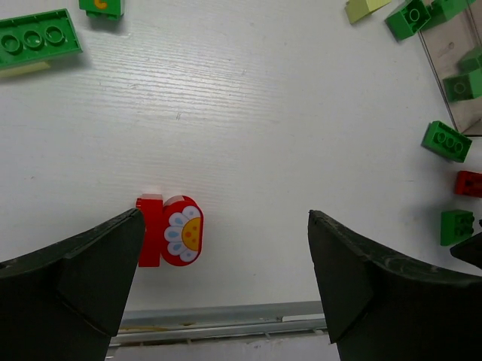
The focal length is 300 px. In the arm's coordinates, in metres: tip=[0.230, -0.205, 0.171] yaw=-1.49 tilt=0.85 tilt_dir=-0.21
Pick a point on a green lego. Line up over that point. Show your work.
Green lego: at (457, 222)
Going straight down, the gripper lands at: (182, 186)
Offset right in the image ≈ 0.352 m
Offset up in the image ≈ -0.054 m
Image right, in the arm's axes = (cos(yaw), sin(yaw)) = (cos(-1.49), sin(-1.49)) = (0.081, -0.997)
Image up, in the arm's axes = (-sin(yaw), cos(yaw)) = (0.997, 0.081)
Move = offset right × image right + offset up × image up = 0.352 × (0.081, -0.997) + (-0.054) × (0.997, 0.081) = (-0.025, -0.355) m
New position = tip + move = (0.230, -0.205) + (-0.025, -0.355) = (0.205, -0.560) m
Length of the move = √((-0.025)² + (-0.355)²) = 0.356 m
Already lined up (within 0.02 m)? 0.356 ≥ 0.02, so no
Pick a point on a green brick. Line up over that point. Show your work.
Green brick: at (35, 37)
Going straight down, the gripper lands at: (182, 186)
Offset right in the image ≈ -0.118 m
Offset up in the image ≈ 0.125 m
Image right, in the arm's axes = (cos(yaw), sin(yaw)) = (cos(-1.49), sin(-1.49)) = (0.081, -0.997)
Image up, in the arm's axes = (-sin(yaw), cos(yaw)) = (0.997, 0.081)
Move = offset right × image right + offset up × image up = -0.118 × (0.081, -0.997) + 0.125 × (0.997, 0.081) = (0.115, 0.128) m
New position = tip + move = (0.230, -0.205) + (0.115, 0.128) = (0.345, -0.077) m
Length of the move = √(0.115² + 0.128²) = 0.172 m
Already lined up (within 0.02 m)? 0.172 ≥ 0.02, so no
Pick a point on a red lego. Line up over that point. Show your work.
Red lego: at (469, 180)
Going straight down, the gripper lands at: (182, 186)
Offset right in the image ≈ 0.366 m
Offset up in the image ≈ 0.000 m
Image right, in the arm's axes = (cos(yaw), sin(yaw)) = (cos(-1.49), sin(-1.49)) = (0.081, -0.997)
Image up, in the arm's axes = (-sin(yaw), cos(yaw)) = (0.997, 0.081)
Move = offset right × image right + offset up × image up = 0.366 × (0.081, -0.997) + 0.000 × (0.997, 0.081) = (0.030, -0.365) m
New position = tip + move = (0.230, -0.205) + (0.030, -0.365) = (0.260, -0.570) m
Length of the move = √(0.030² + (-0.365)²) = 0.366 m
Already lined up (within 0.02 m)? 0.366 ≥ 0.02, so no
